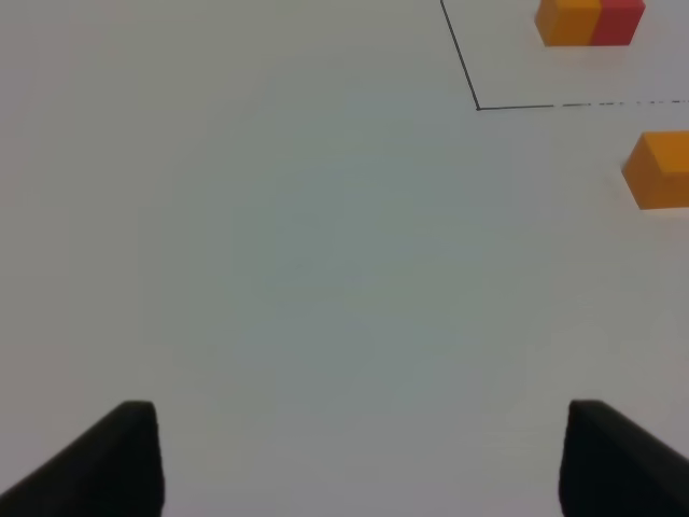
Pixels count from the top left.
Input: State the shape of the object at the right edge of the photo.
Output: It is a box-like block with flat faces and straight edges.
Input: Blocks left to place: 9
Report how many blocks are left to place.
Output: There are 9 blocks left to place.
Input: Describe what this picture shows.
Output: A wrist or gripper camera looks down on a pale, mostly empty surface with a few orange and red blocks and thin black lines near the upper right, and two dark gripper fingers at the bottom corners.
Input: How far is the orange cube at (x=659, y=169) from where the picture was taken (inches)?
Output: 17.2
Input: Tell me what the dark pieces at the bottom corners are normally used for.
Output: Gripping and holding objects
